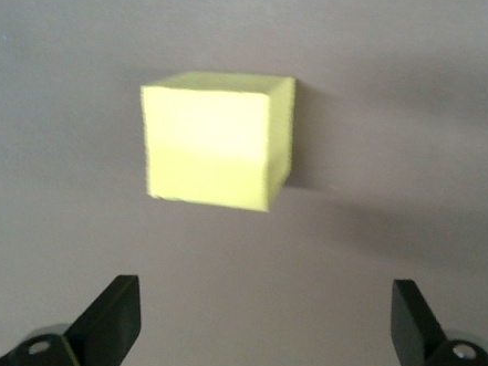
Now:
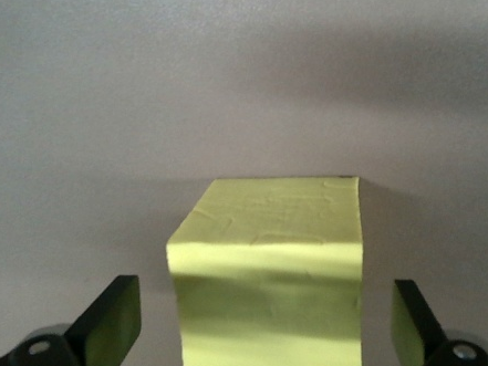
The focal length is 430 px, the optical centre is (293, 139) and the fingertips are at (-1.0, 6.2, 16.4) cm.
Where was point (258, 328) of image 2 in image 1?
[200, 149]
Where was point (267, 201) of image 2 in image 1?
[219, 79]
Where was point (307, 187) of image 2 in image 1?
[253, 77]
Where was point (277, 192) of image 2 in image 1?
[229, 77]
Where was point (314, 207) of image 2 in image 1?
[250, 83]
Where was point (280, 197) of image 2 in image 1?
[231, 79]
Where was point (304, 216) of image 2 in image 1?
[240, 85]
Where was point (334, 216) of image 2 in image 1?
[260, 86]
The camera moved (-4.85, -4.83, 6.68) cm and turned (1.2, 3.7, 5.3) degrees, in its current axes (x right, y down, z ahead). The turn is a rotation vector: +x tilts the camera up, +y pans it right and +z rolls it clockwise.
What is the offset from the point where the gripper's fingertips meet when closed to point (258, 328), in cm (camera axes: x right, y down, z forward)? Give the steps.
Match in image 1: (200, 149)
Lens distortion: small
With the camera's turn undone = (200, 149) rotated by (-1.2, -3.7, -5.3) degrees = (172, 168)
Parallax in y = 168 - 328 = -160 px
Pixels from centre = 168 - 139 = 29 px
Depth = (focal length · move down - pixels from centre · move ahead) / parallax = (430 · (-4.83) - 29 · 6.68) / (-160) = (-2076.9 - 193.72) / (-160) = -2270.62 / (-160) = 14.2 cm
Right of the camera = (x - centre x) · depth / focal length = (258 - 293) · 14.2 / 430 = -1.2 cm
Down from the camera = (y - centre y) · depth / focal length = (328 - 139) · 14.2 / 430 = 6.2 cm
From the fingertips = (right, down, depth) - fingertips = (-1.2, 6.2, 14.2) - (-1.0, 6.2, 16.4) = (-0.2, 0.0, -2.2) cm
Is that point where the fingertips would close? yes
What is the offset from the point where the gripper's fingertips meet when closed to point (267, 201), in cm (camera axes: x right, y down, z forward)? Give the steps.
Match in image 1: (219, 79)
Lens distortion: small
With the camera's turn undone = (219, 79) rotated by (-1.2, -3.7, -5.3) degrees = (185, 96)
Parallax in y = 96 - 201 = -105 px
Pixels from centre = 96 - 139 = -43 px
Depth = (focal length · move down - pixels from centre · move ahead) / parallax = (430 · (-4.83) - (-43) · 6.68) / (-105) = (-2076.9 - (-287.24)) / (-105) = -1789.66 / (-105) = 17.0 cm
Right of the camera = (x - centre x) · depth / focal length = (267 - 293) · 17.0 / 430 = -1.0 cm
Down from the camera = (y - centre y) · depth / focal length = (201 - 139) · 17.0 / 430 = 2.5 cm
From the fingertips = (right, down, depth) - fingertips = (-1.0, 2.5, 17.0) - (-1.0, 6.2, 16.4) = (0.0, -3.7, 0.6) cm
Is that point where the fingertips would close? no
